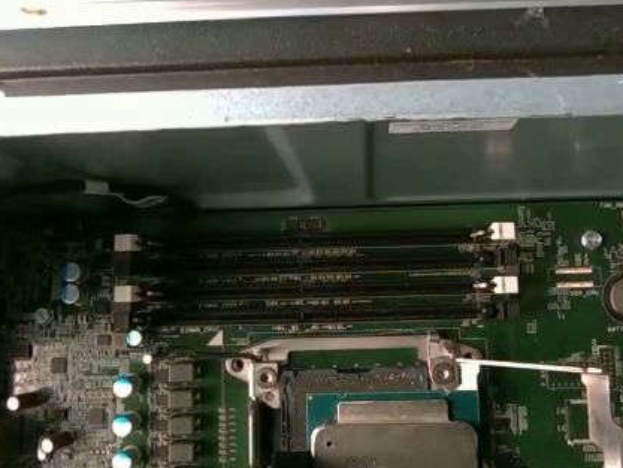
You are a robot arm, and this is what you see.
I want to know how far the spot at pixel (295, 404) is from the camera.
=> 238 millimetres
Which of these two is further from the camera: the thin lever at (534, 367), the spot at pixel (18, 71)?
=> the thin lever at (534, 367)
What's the distance to the spot at pixel (145, 319) from the camera position?
=> 243 millimetres
Need depth of the spot at pixel (187, 313) from the camera.
=> 248 millimetres
Could you estimate how far the spot at pixel (538, 461) is from the camera?
=> 228 millimetres
How far does the camera sit from the spot at pixel (9, 260)?
=> 259 millimetres
Depth estimate for the spot at pixel (15, 305), please.
=> 257 millimetres
